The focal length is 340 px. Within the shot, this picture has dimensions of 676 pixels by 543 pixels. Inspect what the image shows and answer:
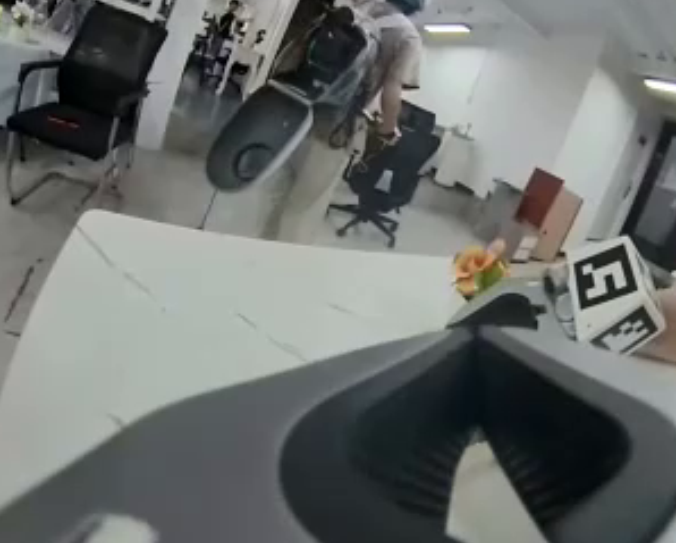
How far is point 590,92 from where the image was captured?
8.829 feet

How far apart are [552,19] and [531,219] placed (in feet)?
8.489

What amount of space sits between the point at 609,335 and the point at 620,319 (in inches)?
0.71

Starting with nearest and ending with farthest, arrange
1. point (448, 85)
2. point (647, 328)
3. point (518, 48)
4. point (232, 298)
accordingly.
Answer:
point (647, 328)
point (232, 298)
point (518, 48)
point (448, 85)

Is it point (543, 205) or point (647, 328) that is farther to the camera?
point (543, 205)

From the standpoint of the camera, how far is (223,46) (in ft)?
15.794

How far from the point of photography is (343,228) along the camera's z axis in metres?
2.818

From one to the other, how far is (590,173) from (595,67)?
1409mm

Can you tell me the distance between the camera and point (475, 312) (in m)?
0.350

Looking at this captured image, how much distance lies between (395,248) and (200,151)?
199.4cm

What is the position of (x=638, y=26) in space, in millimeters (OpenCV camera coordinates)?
(2915, -2372, 1914)

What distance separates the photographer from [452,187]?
4.247 metres

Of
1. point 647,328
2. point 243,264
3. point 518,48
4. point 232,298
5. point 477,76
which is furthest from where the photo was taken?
point 477,76

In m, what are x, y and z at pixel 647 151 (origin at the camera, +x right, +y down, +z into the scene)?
(4.474, -1.539, 3.429)

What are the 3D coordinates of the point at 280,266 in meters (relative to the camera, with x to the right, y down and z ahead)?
(-0.088, -0.006, 0.558)

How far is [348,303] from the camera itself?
52.8 centimetres

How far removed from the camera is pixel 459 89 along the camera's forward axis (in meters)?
4.309

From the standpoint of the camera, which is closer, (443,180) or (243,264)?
(243,264)

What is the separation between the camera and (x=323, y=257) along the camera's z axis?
0.624 m

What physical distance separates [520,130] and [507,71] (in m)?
0.936

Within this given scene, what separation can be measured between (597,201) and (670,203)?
117.8cm

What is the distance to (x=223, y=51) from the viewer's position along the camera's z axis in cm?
485.4

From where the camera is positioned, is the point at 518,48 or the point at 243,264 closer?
the point at 243,264
